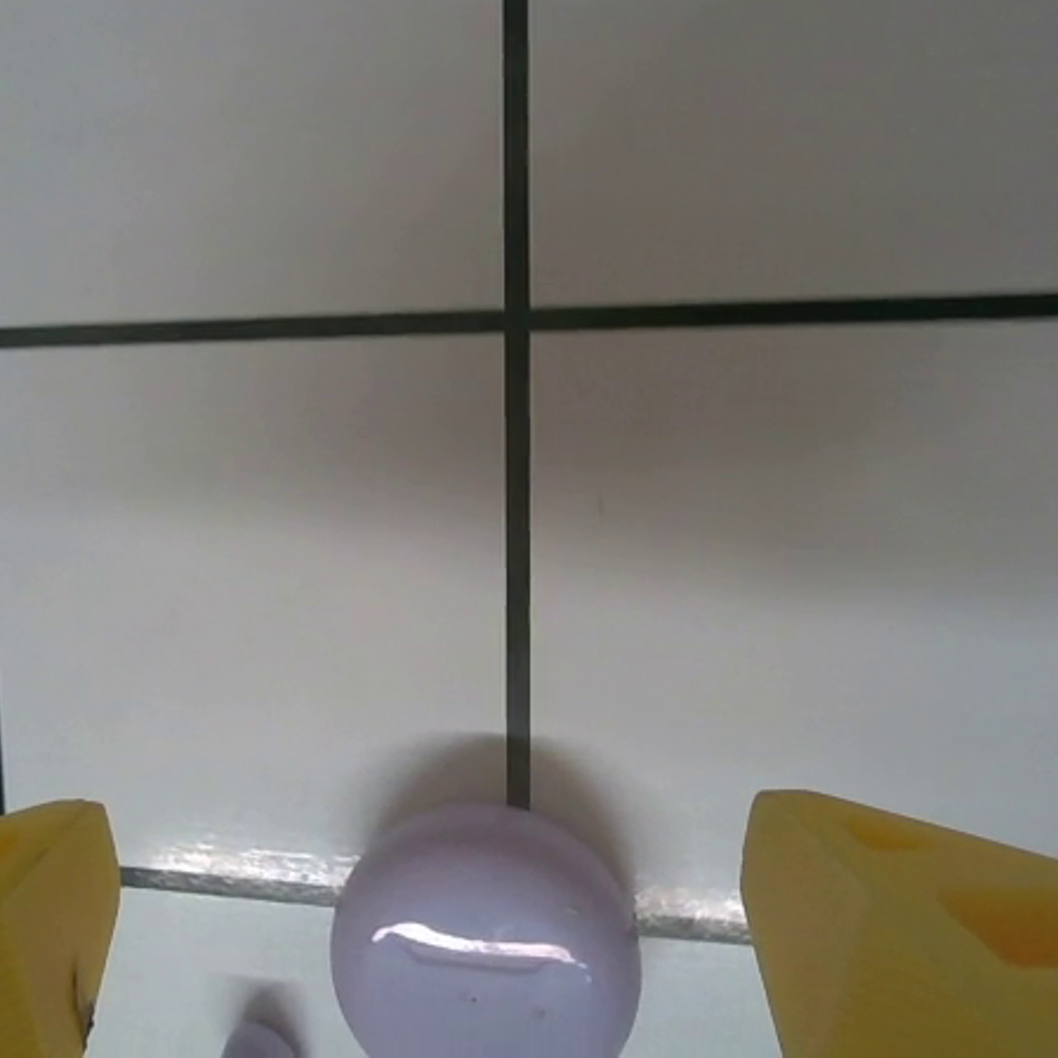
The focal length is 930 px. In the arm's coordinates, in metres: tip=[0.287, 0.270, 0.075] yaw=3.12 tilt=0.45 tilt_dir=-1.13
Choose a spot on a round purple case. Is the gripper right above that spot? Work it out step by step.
Round purple case: pixel (484, 934)
Going straight down, the gripper lands at: (504, 684)
Error right in the picture ≈ -0.001 m
Error up in the picture ≈ -0.037 m
Picture right, in the arm's axes = (cos(yaw), sin(yaw)) = (cos(3.12), sin(3.12)) = (-1.000, 0.022)
Picture up, in the arm's axes = (-sin(yaw), cos(yaw)) = (-0.022, -1.000)
Move = error right * picture right + error up * picture up = -0.001 * (-1.000, 0.022) + (-0.037) * (-0.022, -1.000) = (0.002, 0.037) m
Goal = tip + move = (0.287, 0.270) + (0.002, 0.037) = (0.289, 0.307) m
Length of the move = sqrt(0.002^2 + 0.037^2) = 0.037 m
Lined up (within 0.02 m)? 0.037 >= 0.02, so no
